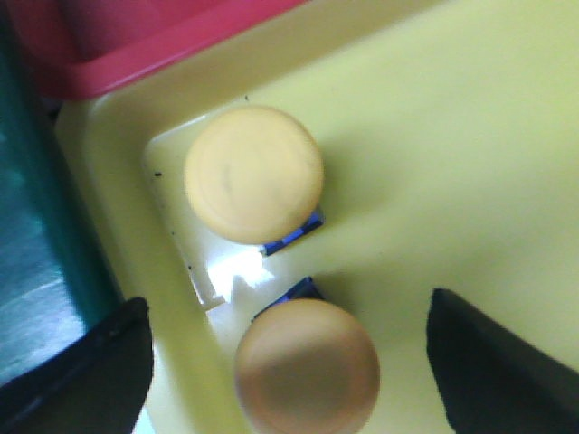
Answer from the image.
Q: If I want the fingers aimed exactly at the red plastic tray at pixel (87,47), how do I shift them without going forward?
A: 92 mm left, 68 mm up
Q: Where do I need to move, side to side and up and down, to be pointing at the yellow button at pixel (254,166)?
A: 10 mm left, 40 mm up
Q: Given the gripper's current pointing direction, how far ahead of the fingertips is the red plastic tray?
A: 118 mm
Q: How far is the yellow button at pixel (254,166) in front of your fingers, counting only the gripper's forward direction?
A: 15 mm
